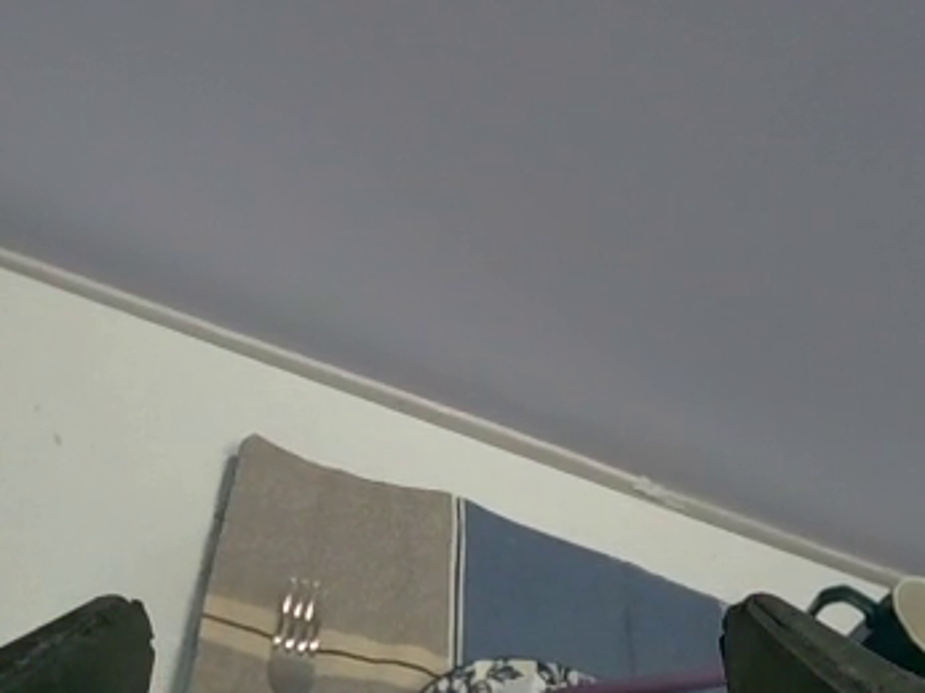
sideways offset the fork seen at [295, 640] vs gripper
Roughly is fine. Answer: Around 91 millimetres to the left.
Project the fingertip-to-fork seen at [295, 640] vector onto the approach axis: how long is it? Roughly is fine. Answer: Around 214 millimetres to go.
